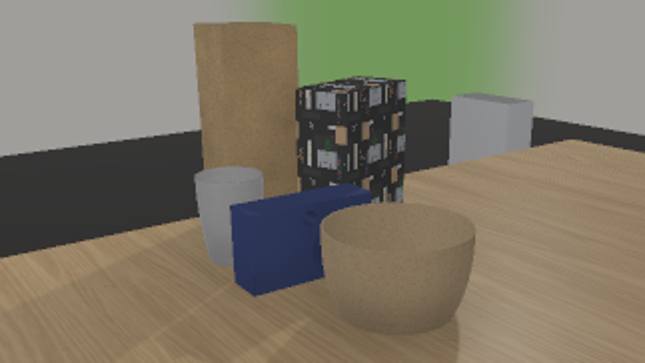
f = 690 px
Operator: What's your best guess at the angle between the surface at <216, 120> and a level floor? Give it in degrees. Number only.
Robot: 90
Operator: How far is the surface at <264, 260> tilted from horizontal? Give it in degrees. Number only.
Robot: 90
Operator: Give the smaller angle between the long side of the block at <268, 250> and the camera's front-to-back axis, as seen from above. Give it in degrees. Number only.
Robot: 57
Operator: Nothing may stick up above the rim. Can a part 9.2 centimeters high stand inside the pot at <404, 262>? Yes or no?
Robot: no
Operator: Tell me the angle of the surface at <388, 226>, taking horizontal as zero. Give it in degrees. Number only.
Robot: 86
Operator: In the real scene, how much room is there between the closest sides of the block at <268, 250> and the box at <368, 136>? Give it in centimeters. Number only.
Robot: 1.0
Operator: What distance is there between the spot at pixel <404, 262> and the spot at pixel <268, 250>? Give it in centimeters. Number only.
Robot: 13.5
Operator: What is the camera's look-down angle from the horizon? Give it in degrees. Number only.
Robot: 15
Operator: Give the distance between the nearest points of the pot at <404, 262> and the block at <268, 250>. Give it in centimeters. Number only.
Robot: 2.4
